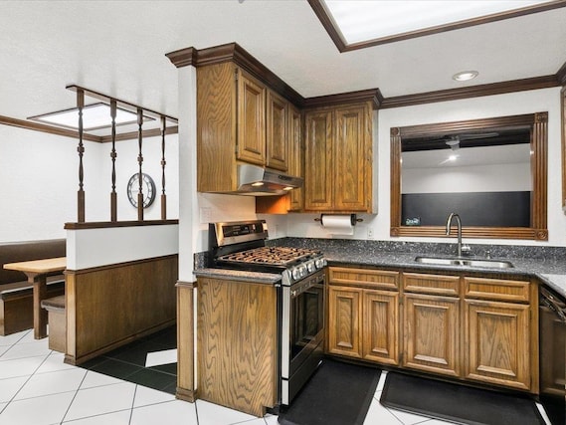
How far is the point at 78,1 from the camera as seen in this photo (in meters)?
1.75

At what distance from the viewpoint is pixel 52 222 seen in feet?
15.2

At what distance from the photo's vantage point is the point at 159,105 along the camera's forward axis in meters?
3.43

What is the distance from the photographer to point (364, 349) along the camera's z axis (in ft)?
8.65

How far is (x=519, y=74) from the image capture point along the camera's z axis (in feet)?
8.20

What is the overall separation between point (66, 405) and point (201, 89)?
2350mm

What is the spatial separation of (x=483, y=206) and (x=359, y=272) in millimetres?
1341

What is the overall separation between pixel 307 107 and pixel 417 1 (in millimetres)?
1560

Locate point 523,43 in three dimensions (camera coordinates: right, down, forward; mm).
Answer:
(1558, -1093, 2038)

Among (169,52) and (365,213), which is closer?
(169,52)

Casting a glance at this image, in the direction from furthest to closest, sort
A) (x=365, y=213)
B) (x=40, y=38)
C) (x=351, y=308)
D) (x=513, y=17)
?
1. (x=365, y=213)
2. (x=351, y=308)
3. (x=40, y=38)
4. (x=513, y=17)

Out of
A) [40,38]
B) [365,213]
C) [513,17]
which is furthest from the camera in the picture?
[365,213]

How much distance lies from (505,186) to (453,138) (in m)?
0.63

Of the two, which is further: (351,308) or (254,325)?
(351,308)

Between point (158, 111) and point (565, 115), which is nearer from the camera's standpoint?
point (565, 115)

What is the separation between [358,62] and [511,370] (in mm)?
2440

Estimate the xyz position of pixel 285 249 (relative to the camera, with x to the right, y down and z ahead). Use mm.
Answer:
(31, 332, 2919)

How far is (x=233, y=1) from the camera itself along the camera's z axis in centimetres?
170

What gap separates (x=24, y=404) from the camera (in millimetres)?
2263

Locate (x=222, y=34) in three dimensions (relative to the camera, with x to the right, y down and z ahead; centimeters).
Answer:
(-37, -111, 203)

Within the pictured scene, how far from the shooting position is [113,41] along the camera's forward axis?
2135 millimetres

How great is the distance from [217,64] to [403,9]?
4.02 feet

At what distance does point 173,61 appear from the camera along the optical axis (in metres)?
2.32
